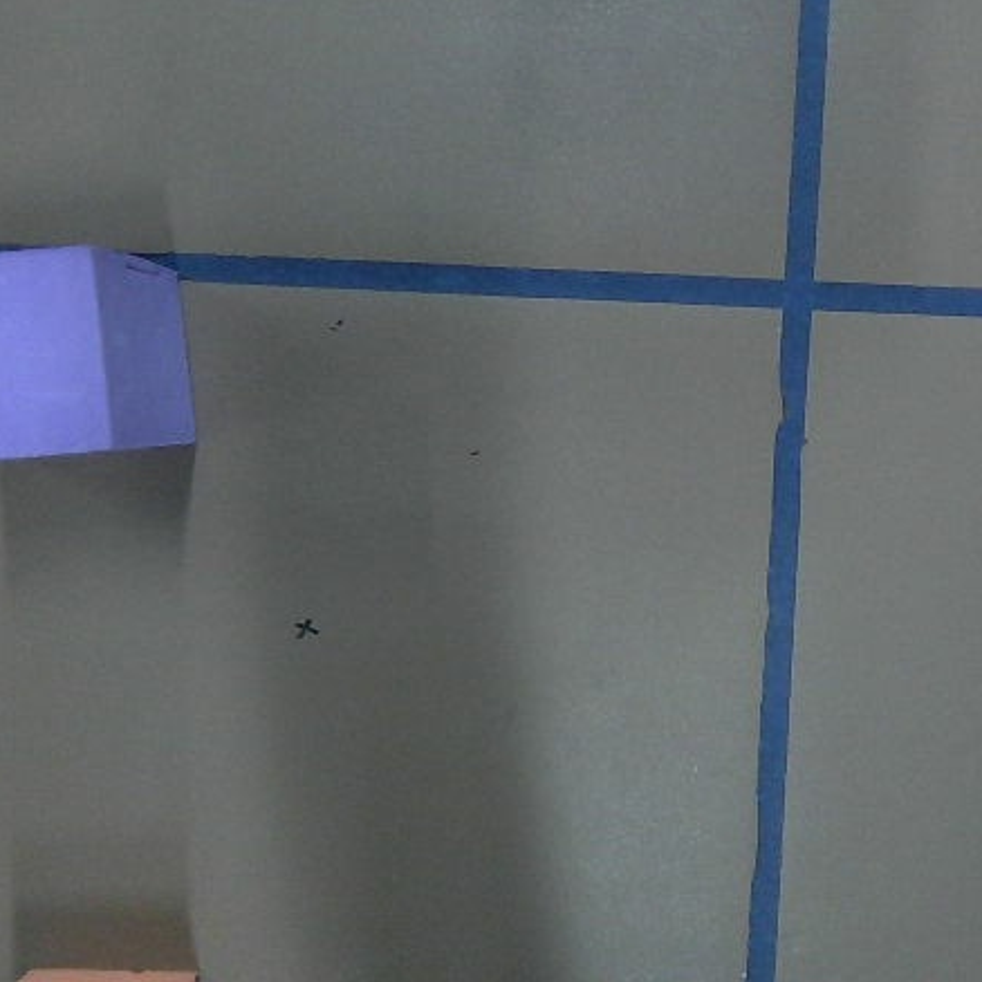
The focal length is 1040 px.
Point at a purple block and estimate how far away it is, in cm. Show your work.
Position in the image: (50, 353)
Endpoints: (37, 250), (53, 456)
Apparent size = √((53 − 37)² + (456 − 250)²) = 207 px
Real size ≈ 6.0 cm
Depth = focal length × real size / apparent size = 1040 × 6.0 / 207 = 30.1 cm
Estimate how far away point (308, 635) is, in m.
0.367
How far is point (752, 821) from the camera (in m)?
0.372
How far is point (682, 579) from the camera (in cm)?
36.8
